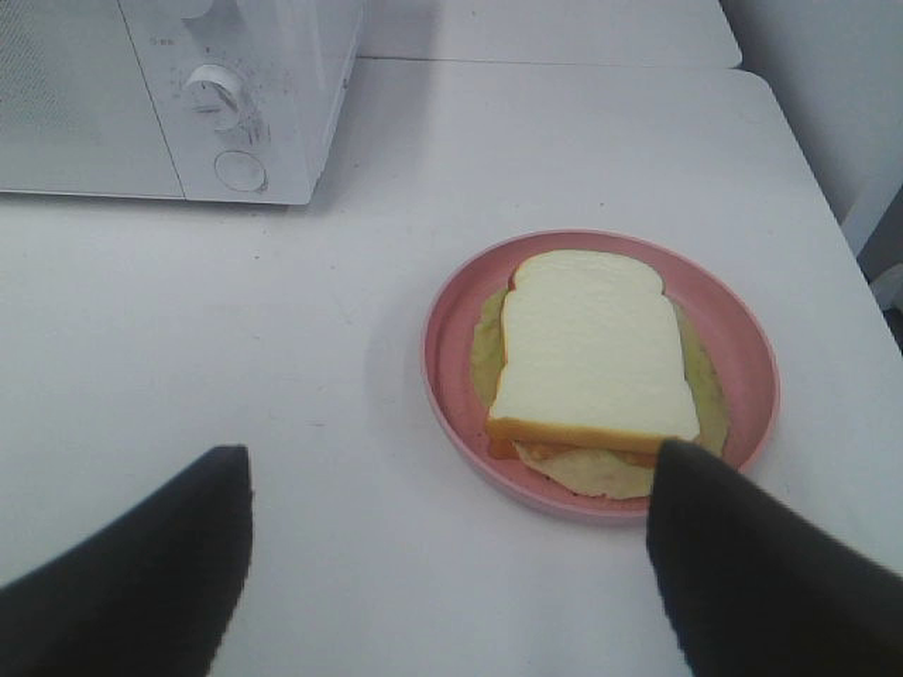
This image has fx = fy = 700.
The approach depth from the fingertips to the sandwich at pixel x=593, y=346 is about 10 in.
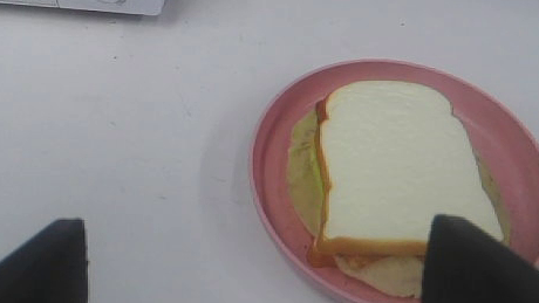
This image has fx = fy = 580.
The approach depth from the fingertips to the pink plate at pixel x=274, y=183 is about 11 in.
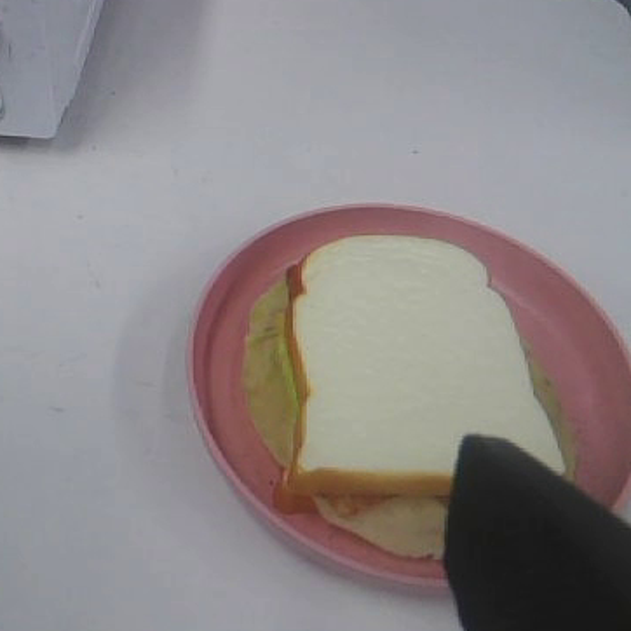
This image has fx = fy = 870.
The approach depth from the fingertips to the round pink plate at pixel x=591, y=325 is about 11 in.
